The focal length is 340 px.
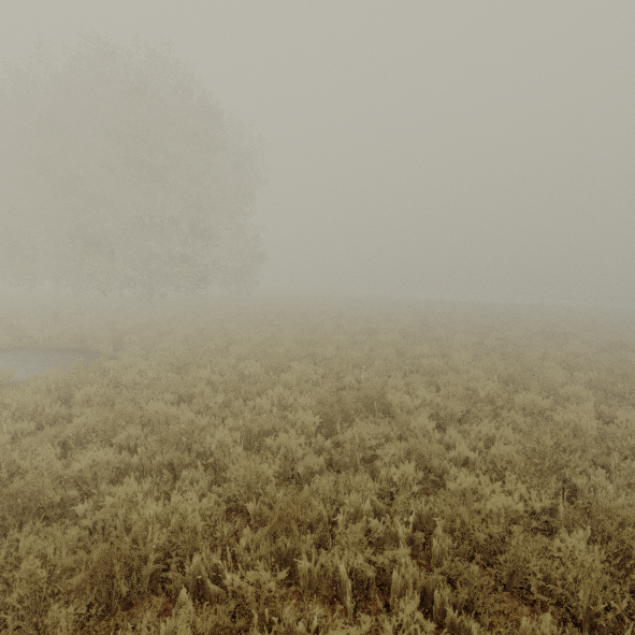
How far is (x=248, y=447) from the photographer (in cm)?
564

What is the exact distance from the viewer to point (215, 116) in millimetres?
23491

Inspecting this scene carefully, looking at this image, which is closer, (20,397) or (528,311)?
(20,397)

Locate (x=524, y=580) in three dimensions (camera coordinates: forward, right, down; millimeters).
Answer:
(3309, 1981, 2514)

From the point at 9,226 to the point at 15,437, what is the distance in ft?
95.6

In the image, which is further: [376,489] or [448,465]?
[448,465]

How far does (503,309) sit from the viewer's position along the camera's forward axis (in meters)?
32.7

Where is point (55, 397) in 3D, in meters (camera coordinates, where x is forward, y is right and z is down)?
(6.97, -5.30, 1.61)

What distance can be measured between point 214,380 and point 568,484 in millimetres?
7314

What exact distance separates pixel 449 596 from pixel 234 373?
23.7 feet

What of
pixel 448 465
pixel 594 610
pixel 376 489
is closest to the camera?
pixel 594 610

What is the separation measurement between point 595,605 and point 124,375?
28.6ft

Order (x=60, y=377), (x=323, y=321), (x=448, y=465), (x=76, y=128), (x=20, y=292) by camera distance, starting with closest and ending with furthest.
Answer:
(x=448, y=465), (x=60, y=377), (x=323, y=321), (x=76, y=128), (x=20, y=292)

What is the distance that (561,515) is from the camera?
13.6 ft

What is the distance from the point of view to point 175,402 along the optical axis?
743 cm

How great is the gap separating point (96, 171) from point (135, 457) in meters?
24.8

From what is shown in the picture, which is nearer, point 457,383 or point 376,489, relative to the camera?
point 376,489

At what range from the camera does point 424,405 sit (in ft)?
24.1

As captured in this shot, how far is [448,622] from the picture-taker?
2.96 meters

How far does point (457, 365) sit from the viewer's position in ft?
34.3

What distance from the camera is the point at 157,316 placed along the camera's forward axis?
2009cm

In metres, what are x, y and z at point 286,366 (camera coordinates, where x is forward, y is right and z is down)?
(10.09, -0.91, 1.45)
